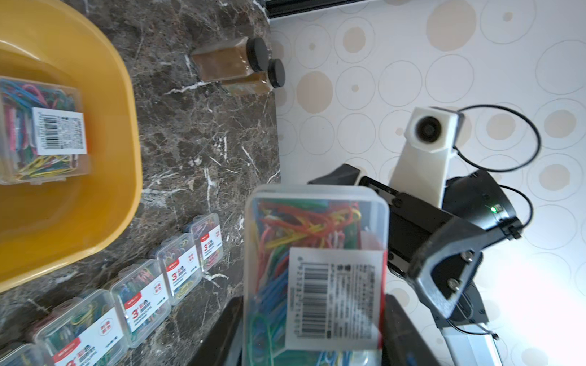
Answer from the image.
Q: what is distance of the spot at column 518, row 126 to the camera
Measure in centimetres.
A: 51.6 centimetres
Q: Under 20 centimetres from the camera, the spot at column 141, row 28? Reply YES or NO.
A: NO
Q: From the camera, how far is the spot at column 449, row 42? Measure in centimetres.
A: 52.9 centimetres
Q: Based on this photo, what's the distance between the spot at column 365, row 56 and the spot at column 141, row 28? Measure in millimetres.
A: 497 millimetres
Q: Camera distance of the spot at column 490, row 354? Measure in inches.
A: 12.3 inches
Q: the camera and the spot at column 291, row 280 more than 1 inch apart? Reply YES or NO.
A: YES
